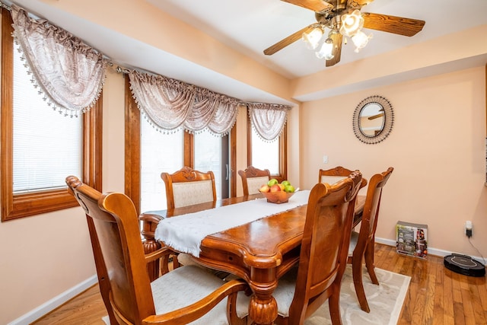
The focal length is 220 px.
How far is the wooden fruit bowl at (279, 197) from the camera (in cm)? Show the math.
Edge pixels: (262, 194), (293, 193)
Physical span ≈ 26.1 cm
Span in the image = √((293 − 262)² + (194 − 193)²) = 31 px
Distance from the camera = focal length × physical span / span in the image = 220 × 26.1 / 31 = 185.2 cm
